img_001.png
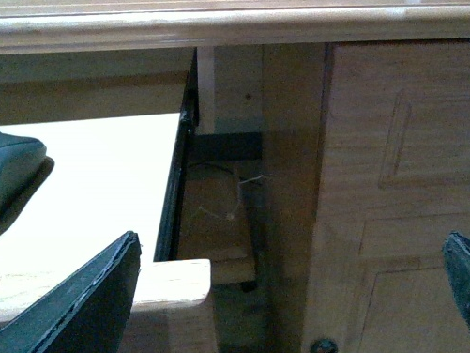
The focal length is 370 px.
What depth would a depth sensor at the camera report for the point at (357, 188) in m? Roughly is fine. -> 0.39 m
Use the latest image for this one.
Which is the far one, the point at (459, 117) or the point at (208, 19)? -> the point at (459, 117)
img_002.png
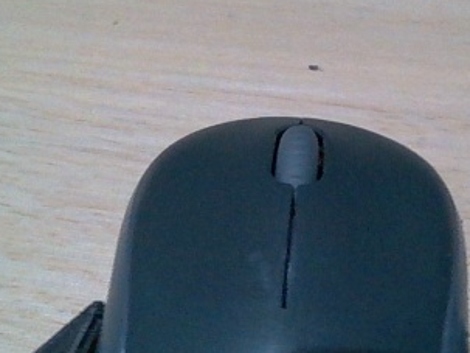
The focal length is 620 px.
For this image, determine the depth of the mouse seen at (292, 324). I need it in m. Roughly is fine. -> 0.08 m
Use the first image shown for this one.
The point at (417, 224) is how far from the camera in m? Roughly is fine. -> 0.42 m
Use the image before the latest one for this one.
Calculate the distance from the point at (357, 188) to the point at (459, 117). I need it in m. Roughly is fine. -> 0.12 m
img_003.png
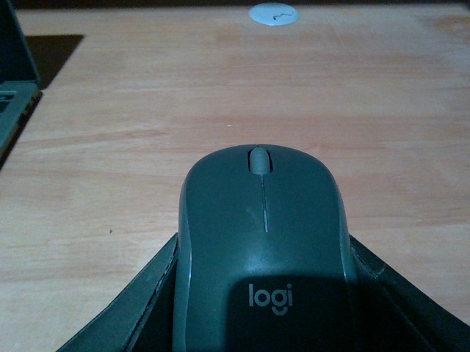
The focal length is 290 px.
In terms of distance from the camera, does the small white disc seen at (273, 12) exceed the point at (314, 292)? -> yes
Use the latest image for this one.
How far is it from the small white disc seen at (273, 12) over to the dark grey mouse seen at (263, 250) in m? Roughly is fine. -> 0.40 m
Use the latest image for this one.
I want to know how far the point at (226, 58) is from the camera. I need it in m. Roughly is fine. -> 0.31 m
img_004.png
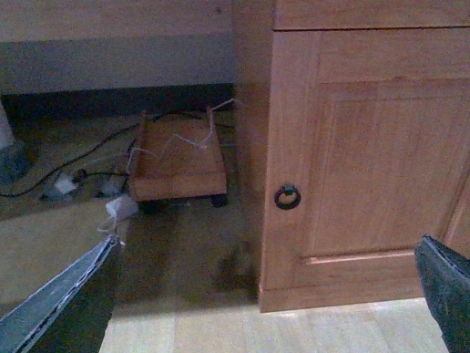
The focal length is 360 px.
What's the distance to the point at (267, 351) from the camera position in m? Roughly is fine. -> 0.65 m
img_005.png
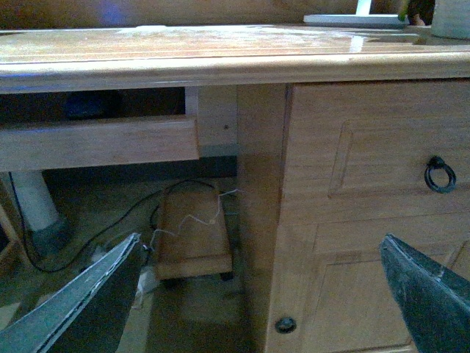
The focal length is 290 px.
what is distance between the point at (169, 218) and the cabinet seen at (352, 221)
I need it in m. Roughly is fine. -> 0.85 m
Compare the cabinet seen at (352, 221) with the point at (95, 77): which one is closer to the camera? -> the point at (95, 77)
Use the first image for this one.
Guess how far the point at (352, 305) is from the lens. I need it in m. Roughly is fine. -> 0.51 m
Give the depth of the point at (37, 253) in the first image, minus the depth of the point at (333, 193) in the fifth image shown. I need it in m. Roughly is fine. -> -0.20 m
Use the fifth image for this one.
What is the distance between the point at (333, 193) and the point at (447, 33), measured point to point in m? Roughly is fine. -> 0.28 m
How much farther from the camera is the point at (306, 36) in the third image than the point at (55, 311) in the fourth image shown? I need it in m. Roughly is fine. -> 0.28 m
